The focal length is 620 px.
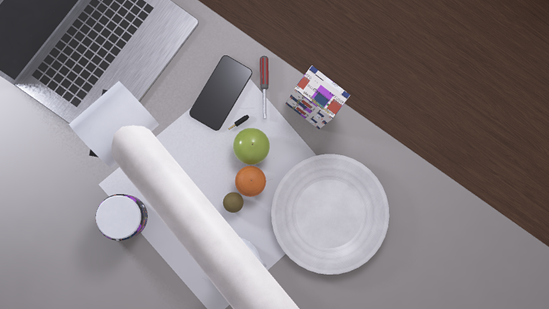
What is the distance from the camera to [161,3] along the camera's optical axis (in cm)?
132.7

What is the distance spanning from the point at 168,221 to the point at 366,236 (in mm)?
672

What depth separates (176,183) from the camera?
29.36 inches

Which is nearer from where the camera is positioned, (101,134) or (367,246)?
(101,134)

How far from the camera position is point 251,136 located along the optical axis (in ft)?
4.140

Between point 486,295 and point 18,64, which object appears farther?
point 486,295

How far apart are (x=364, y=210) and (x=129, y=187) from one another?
0.497m

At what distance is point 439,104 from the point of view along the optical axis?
2.356m

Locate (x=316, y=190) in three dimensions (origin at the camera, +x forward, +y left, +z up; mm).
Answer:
(1330, -91, -76)

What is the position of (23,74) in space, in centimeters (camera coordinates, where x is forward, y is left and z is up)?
(128.7, 51.3, 16.3)

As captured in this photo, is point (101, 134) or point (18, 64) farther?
point (18, 64)

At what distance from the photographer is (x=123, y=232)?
1.186 meters

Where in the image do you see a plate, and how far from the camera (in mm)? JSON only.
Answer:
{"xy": [330, 214], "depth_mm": 1328}

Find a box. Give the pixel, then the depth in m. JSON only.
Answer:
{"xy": [316, 98], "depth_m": 1.188}

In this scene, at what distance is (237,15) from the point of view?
2.312 meters

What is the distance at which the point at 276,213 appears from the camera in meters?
1.303

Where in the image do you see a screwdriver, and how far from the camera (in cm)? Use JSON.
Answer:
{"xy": [264, 81], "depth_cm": 132.7}

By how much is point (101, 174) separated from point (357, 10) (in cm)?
138.7

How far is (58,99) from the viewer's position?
128.9 cm

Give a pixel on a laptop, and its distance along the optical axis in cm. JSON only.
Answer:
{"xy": [80, 37], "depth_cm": 130.3}

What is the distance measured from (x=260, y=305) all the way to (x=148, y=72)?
29.40 inches
